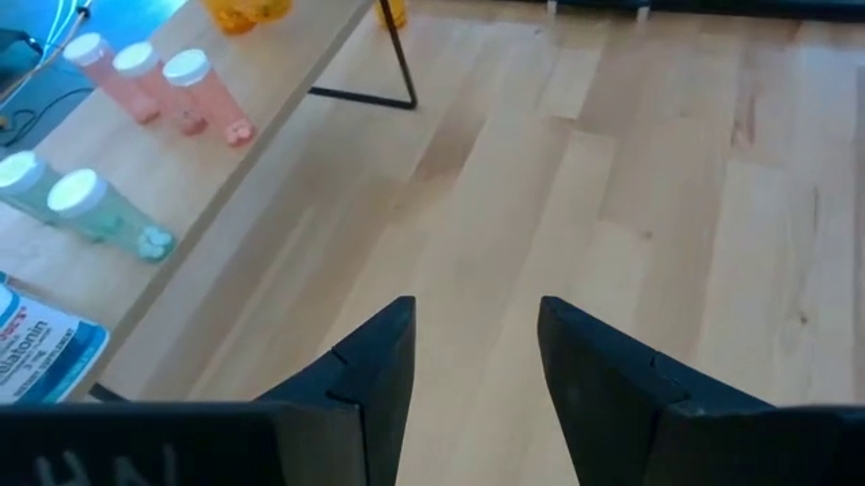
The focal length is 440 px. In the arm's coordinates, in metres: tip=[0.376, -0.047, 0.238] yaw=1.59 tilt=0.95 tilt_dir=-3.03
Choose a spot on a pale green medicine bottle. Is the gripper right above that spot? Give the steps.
Pale green medicine bottle: pixel (91, 208)
Spot straight below the gripper: (496, 464)
Offset right in the image ≈ -0.196 m
Offset up in the image ≈ 0.096 m
Image right, in the arm's axes = (cos(yaw), sin(yaw)) = (cos(1.59), sin(1.59)) = (-0.019, 1.000)
Image up, in the arm's axes = (-sin(yaw), cos(yaw)) = (-1.000, -0.019)
Move = offset right * image right + offset up * image up = -0.196 * (-0.019, 1.000) + 0.096 * (-1.000, -0.019) = (-0.092, -0.198) m
New position = tip + move = (0.376, -0.047) + (-0.092, -0.198) = (0.284, -0.245) m
Distance to move = sqrt((-0.092)^2 + (-0.198)^2) = 0.218 m
Lined up (within 0.02 m)? 0.218 >= 0.02, so no
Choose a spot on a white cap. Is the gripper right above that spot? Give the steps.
White cap: pixel (187, 66)
Spot straight below the gripper: (496, 464)
Offset right in the image ≈ -0.164 m
Offset up in the image ≈ 0.189 m
Image right, in the arm's axes = (cos(yaw), sin(yaw)) = (cos(1.59), sin(1.59)) = (-0.019, 1.000)
Image up, in the arm's axes = (-sin(yaw), cos(yaw)) = (-1.000, -0.019)
Move = offset right * image right + offset up * image up = -0.164 * (-0.019, 1.000) + 0.189 * (-1.000, -0.019) = (-0.186, -0.168) m
New position = tip + move = (0.376, -0.047) + (-0.186, -0.168) = (0.190, -0.215) m
Distance to move = sqrt((-0.186)^2 + (-0.168)^2) = 0.251 m
Lined up (within 0.02 m)? 0.251 >= 0.02, so no
